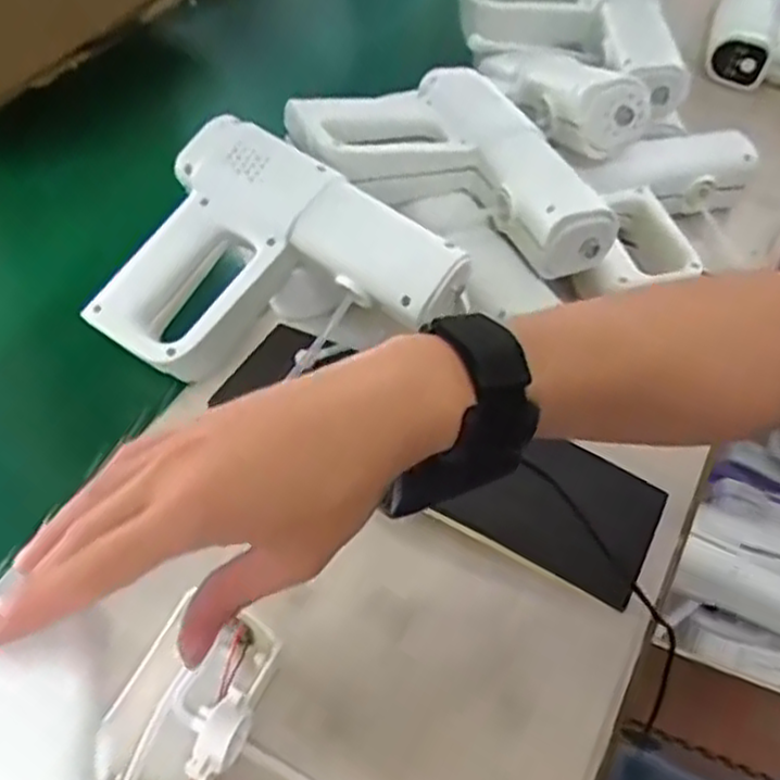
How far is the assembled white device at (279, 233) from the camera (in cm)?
55.1
